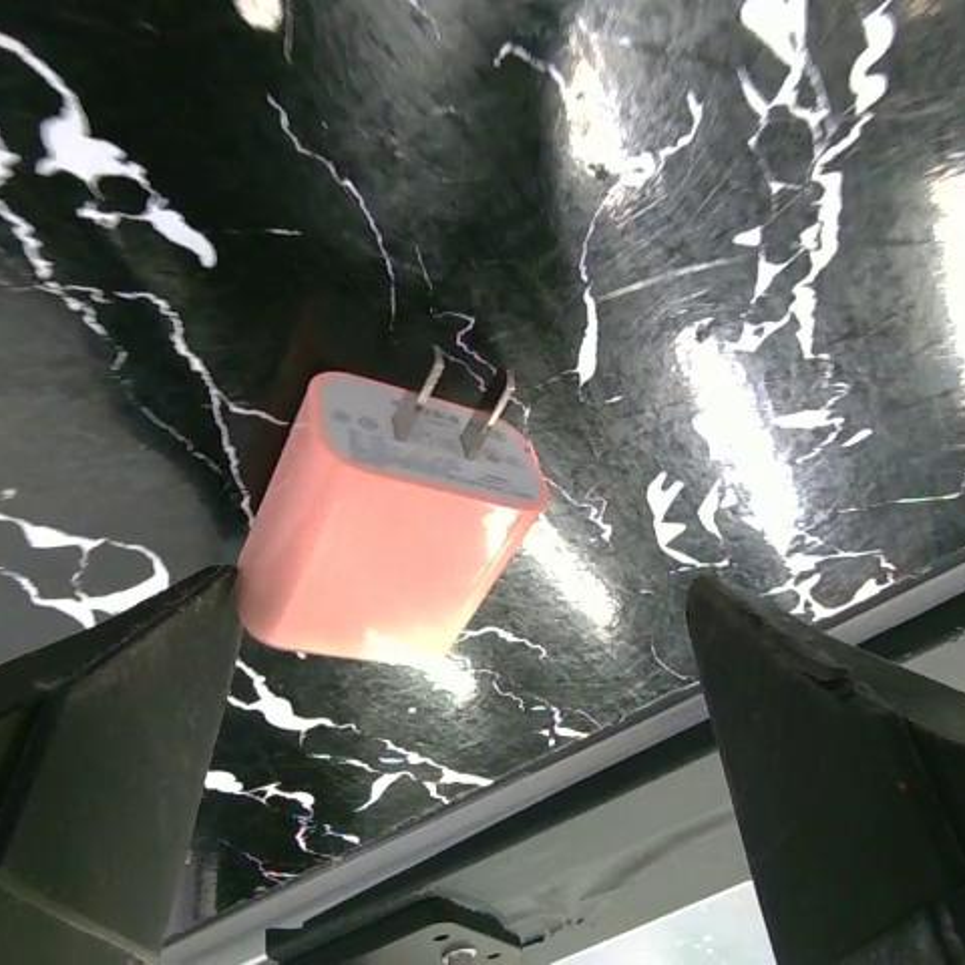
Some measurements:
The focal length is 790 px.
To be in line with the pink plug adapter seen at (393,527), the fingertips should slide 1.1 cm left.
